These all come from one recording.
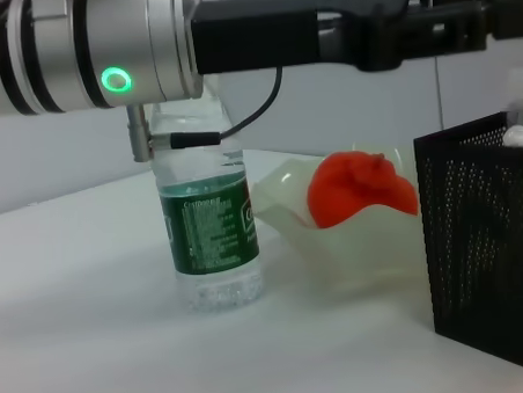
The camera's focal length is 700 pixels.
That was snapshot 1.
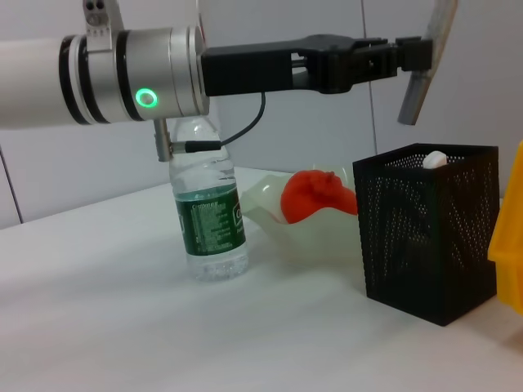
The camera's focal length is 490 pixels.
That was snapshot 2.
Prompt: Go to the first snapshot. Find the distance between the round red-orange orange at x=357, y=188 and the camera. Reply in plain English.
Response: Maybe 52.1 cm.

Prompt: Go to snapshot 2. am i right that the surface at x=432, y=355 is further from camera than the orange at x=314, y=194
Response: no

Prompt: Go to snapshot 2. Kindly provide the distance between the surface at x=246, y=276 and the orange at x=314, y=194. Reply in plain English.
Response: They're about 11.9 cm apart.

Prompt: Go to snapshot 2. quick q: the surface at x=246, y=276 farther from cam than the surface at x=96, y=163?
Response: no

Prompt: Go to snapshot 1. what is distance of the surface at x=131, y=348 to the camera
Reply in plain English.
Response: It's about 43.9 cm away.

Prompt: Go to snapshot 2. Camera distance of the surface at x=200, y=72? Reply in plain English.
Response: Estimated at 32.6 cm.

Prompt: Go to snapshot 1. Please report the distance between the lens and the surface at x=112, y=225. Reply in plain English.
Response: I'd estimate 73.4 cm.

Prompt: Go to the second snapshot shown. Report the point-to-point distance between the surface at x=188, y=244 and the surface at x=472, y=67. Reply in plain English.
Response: My estimate is 37.9 cm.

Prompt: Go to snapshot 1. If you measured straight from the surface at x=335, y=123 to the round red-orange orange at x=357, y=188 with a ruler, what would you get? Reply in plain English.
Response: ~33.1 cm

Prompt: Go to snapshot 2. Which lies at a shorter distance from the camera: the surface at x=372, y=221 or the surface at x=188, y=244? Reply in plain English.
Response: The surface at x=372, y=221 is closer.

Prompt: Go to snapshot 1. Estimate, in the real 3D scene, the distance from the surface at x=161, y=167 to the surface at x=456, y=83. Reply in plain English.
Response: Around 35.7 cm.

